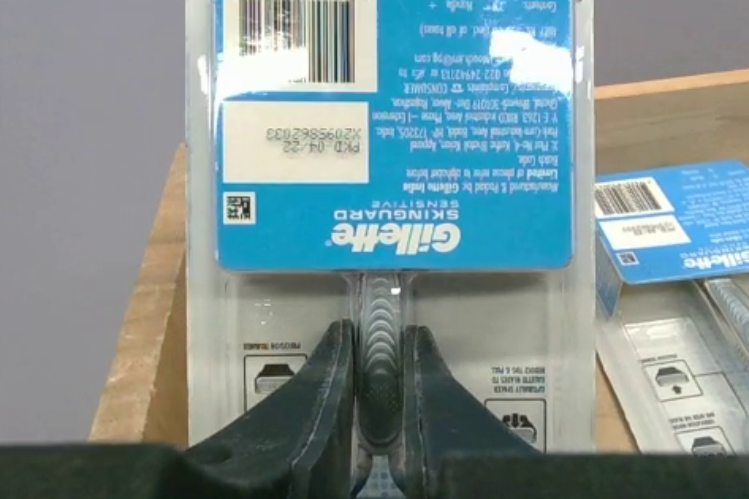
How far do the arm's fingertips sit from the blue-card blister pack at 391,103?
About 5.8 centimeters from the blue-card blister pack at 391,103.
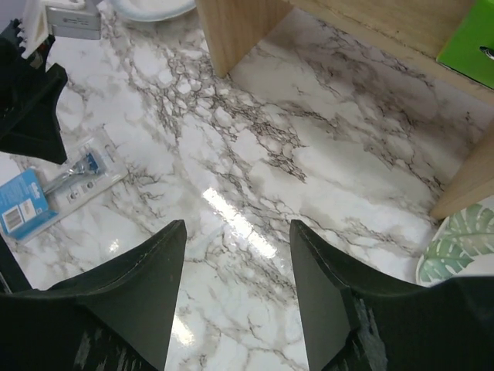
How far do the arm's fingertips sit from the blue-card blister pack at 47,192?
About 42.7 centimeters from the blue-card blister pack at 47,192.
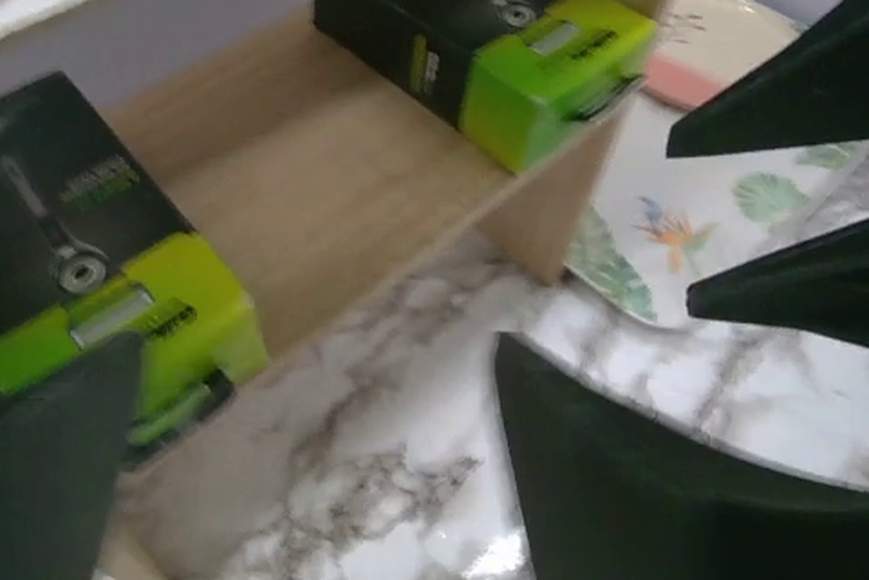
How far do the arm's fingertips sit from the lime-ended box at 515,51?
About 27.3 centimeters from the lime-ended box at 515,51.
